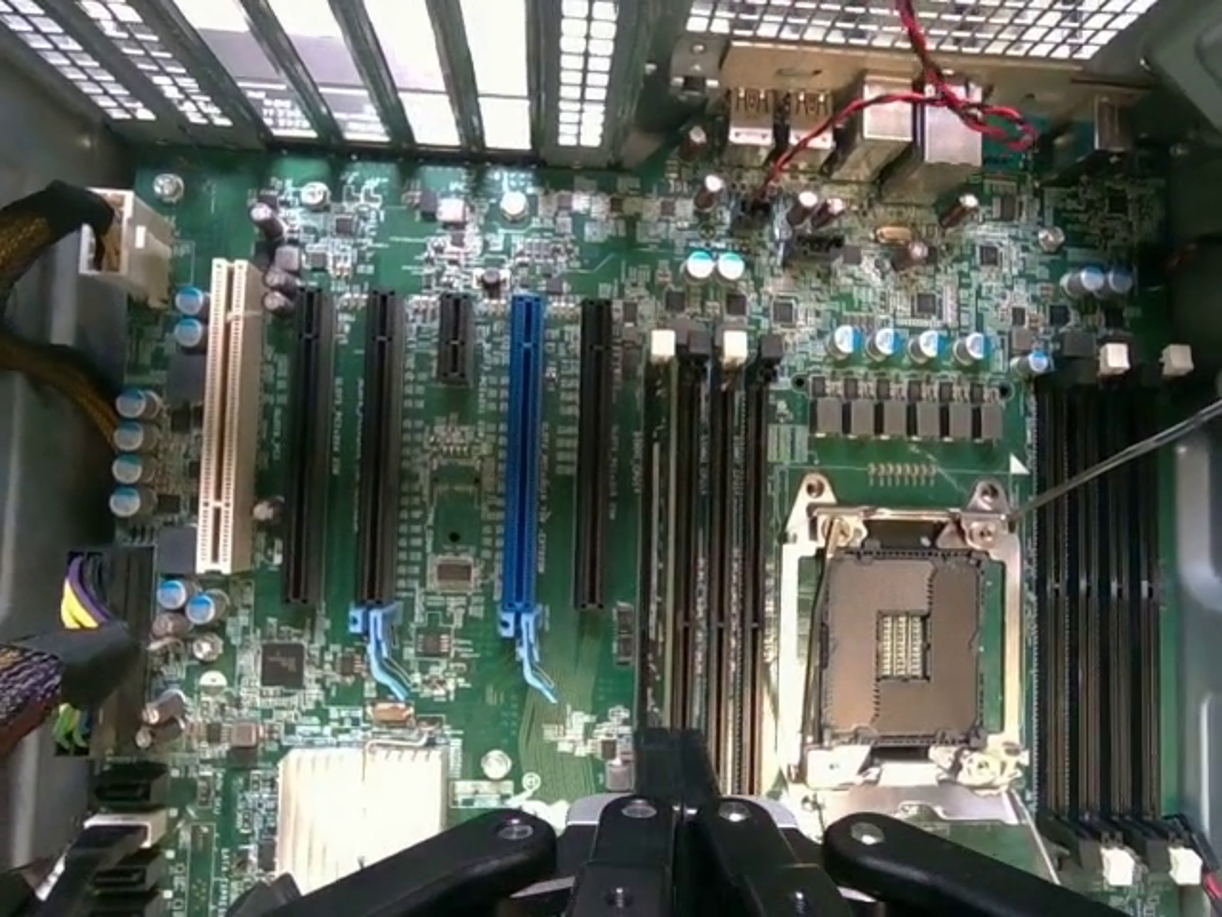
**Question:** Before I do anything, I need to know how wide the CPU socket is.
**Answer:** Close to 7.9 centimeters.

**Question:** So how far away from us is the CPU socket in this picture?
**Answer:** The camera is 22.8 centimeters from the CPU socket.

